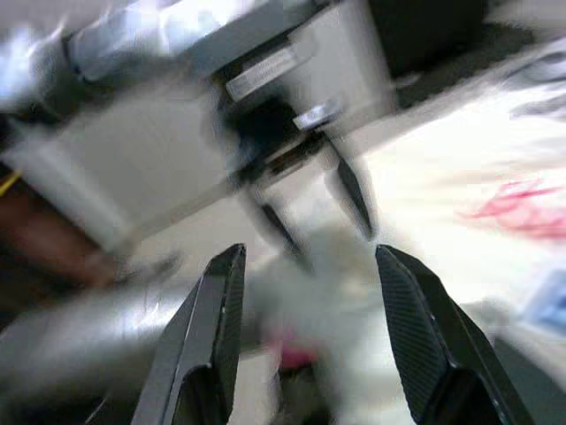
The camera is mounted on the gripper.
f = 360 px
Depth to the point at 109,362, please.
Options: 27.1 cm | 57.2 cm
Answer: 27.1 cm
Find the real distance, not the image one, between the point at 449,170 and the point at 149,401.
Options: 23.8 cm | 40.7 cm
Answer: 40.7 cm
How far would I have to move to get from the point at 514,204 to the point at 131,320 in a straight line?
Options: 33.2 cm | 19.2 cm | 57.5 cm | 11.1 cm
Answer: 33.2 cm
